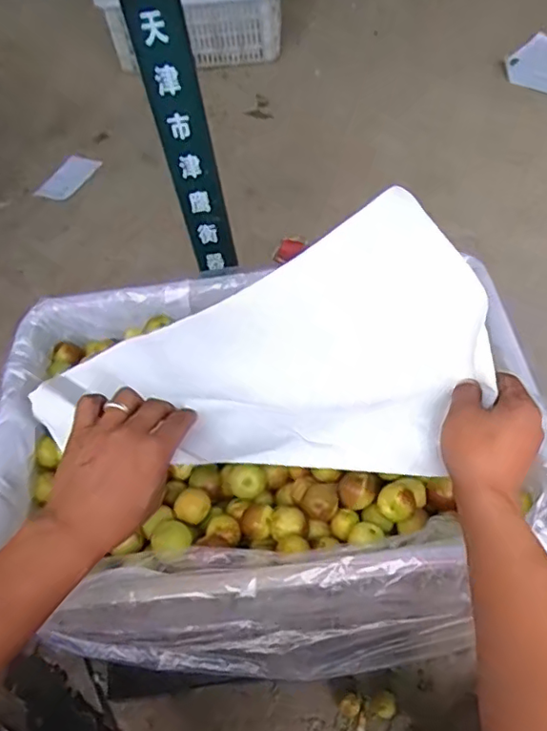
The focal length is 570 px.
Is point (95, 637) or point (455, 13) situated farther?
point (455, 13)

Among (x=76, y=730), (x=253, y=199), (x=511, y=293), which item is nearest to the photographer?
(x=76, y=730)

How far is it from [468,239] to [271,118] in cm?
73.0

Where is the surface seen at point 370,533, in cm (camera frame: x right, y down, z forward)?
(9.2, 15.9, 53.8)

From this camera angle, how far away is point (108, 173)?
1644 mm

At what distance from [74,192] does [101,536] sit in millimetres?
1414

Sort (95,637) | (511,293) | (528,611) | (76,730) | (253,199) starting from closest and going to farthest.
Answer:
1. (528,611)
2. (76,730)
3. (95,637)
4. (511,293)
5. (253,199)

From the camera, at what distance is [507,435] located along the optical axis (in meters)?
0.431

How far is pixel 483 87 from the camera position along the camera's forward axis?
63.99 inches

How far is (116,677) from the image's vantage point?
777mm

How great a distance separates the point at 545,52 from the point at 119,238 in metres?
1.302

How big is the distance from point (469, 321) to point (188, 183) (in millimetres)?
519

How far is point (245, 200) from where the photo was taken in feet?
4.879

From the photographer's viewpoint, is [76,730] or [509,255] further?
[509,255]

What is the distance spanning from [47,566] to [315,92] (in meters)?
1.682

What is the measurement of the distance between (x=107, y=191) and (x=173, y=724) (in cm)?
131.3

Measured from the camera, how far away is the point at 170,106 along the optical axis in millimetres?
749

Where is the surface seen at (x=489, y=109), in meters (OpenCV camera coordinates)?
(0.602, -0.714, 1.585)

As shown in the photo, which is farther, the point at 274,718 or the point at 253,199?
the point at 253,199

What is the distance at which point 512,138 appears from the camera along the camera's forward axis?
1.507m

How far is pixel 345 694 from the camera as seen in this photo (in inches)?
33.00

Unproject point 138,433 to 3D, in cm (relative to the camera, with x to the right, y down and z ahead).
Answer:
(-10.7, 5.4, 45.1)

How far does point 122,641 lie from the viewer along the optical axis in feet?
1.970
